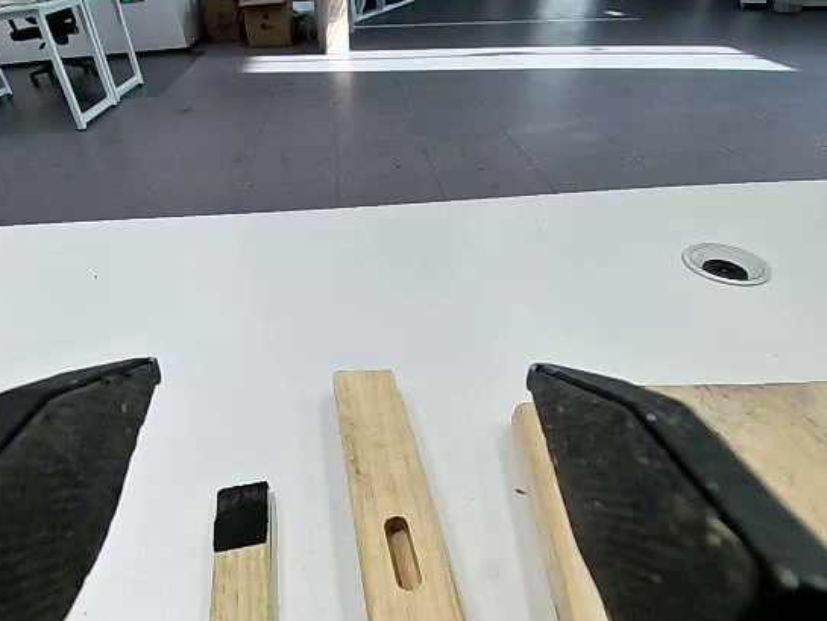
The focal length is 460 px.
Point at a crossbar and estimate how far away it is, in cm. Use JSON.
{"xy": [240, 602], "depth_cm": 19.1}
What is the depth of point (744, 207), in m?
0.42
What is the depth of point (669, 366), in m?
0.29
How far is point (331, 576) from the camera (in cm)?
20.4
